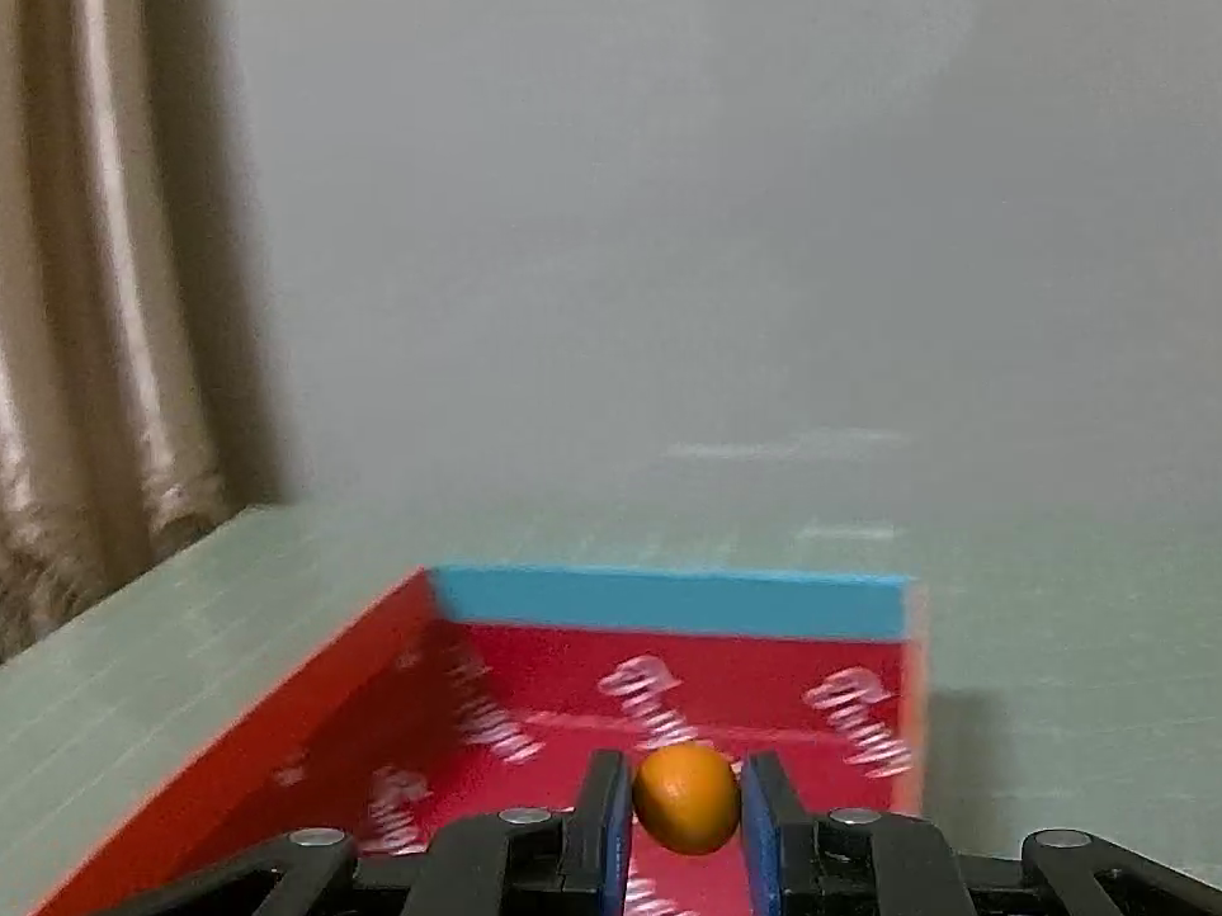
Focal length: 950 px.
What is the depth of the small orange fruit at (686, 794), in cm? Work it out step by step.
True size: about 1.6 cm
Edges: (686, 744), (686, 854)
Size in pixels = 854 - 744 = 110 px
Depth = focal length * true size / size in pixels = 950 * 1.6 / 110 = 13.8 cm
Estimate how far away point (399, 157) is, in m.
0.550
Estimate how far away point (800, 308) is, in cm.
50.8
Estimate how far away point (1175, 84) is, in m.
0.397
